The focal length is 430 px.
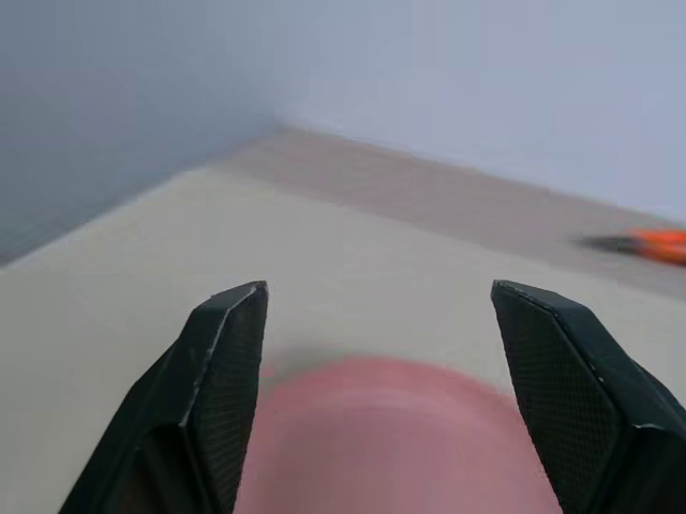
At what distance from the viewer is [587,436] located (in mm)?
64

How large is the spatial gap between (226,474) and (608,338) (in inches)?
2.58

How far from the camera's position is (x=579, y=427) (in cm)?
6.6

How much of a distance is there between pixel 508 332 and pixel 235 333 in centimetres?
5.9

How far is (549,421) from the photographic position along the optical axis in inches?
2.94

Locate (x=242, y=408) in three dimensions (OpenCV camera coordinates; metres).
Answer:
(-0.019, 0.028, 0.078)

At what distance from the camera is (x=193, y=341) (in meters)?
0.068

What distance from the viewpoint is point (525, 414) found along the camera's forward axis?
8.6 centimetres

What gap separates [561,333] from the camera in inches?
2.78

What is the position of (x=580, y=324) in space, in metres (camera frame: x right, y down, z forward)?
(0.040, 0.011, 0.070)

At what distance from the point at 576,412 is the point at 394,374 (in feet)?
0.582

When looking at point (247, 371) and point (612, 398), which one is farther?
point (247, 371)

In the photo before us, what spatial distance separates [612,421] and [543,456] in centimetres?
2.4

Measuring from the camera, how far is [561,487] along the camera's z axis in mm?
71

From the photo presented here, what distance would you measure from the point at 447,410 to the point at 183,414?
195 mm

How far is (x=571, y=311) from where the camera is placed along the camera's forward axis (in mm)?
74

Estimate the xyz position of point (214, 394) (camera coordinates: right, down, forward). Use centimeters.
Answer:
(-2.0, 2.1, 6.5)

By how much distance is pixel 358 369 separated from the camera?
238 millimetres

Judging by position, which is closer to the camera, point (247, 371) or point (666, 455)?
point (666, 455)
